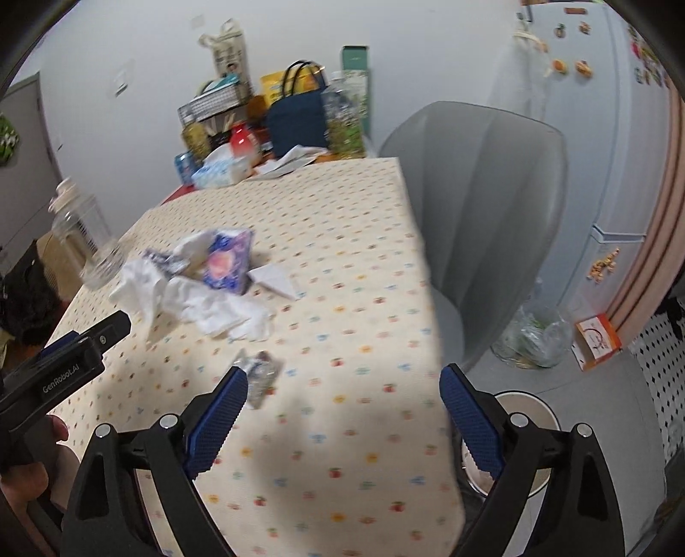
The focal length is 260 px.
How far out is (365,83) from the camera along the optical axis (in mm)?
695

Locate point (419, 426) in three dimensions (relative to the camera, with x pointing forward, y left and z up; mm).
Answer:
(159, -53, -91)

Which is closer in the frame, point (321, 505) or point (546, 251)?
point (321, 505)

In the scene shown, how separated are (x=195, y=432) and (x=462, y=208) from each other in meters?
0.60

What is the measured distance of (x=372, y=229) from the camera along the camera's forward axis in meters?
0.34

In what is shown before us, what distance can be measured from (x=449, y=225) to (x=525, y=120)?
1.020 feet

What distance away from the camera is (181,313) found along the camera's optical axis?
9.18 inches

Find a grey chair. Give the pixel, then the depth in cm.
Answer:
(483, 205), 45.9 cm

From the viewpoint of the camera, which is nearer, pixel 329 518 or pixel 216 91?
pixel 329 518

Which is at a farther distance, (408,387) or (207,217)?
(207,217)

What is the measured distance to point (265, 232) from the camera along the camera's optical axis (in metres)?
0.37

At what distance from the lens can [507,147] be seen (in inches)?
14.76

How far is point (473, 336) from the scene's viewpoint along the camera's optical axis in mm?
495

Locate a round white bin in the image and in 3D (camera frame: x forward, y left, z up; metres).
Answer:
(531, 406), at (0.428, -0.416, -0.248)

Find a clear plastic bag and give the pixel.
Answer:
(531, 338)

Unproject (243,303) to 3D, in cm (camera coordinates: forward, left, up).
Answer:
(25.0, 9.8, -1.0)

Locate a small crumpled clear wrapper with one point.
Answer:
(261, 372)

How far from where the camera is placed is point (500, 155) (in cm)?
39.5

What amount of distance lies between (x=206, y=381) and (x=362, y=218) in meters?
0.29

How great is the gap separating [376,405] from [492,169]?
1.624 ft

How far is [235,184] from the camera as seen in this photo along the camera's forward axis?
0.56 m
